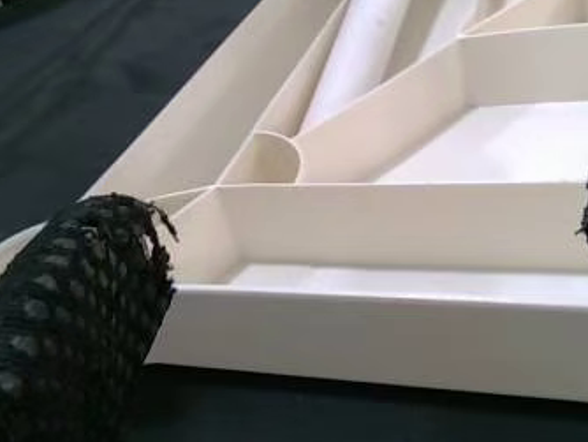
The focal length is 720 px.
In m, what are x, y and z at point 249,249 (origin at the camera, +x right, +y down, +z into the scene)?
(-0.013, 0.008, 0.217)

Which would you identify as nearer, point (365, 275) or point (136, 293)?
point (136, 293)

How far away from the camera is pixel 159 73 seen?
0.361 metres

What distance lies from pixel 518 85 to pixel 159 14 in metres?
0.266

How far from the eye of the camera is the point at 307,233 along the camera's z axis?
208mm

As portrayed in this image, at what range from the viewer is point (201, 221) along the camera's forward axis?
0.211 metres

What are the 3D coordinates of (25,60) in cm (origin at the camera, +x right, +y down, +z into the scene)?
(-16.0, -9.6, 43.0)

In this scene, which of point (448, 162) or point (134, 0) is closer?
point (448, 162)

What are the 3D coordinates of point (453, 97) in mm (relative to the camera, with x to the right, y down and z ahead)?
(60, -46, 262)

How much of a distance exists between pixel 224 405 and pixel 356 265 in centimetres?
5.5

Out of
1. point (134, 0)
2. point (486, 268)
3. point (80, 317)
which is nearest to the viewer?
point (80, 317)

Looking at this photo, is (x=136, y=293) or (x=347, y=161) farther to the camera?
(x=347, y=161)

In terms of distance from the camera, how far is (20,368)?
2.54 inches

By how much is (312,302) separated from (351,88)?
0.128m

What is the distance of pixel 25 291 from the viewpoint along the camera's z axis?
0.072m

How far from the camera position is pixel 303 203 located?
204 millimetres

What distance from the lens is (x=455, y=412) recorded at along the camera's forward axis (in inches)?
6.29

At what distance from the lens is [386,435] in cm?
16.0

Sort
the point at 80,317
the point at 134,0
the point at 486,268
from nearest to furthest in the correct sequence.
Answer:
1. the point at 80,317
2. the point at 486,268
3. the point at 134,0

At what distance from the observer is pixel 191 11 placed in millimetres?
438

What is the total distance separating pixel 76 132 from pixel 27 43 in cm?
17.6

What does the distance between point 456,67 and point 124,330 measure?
20.5cm
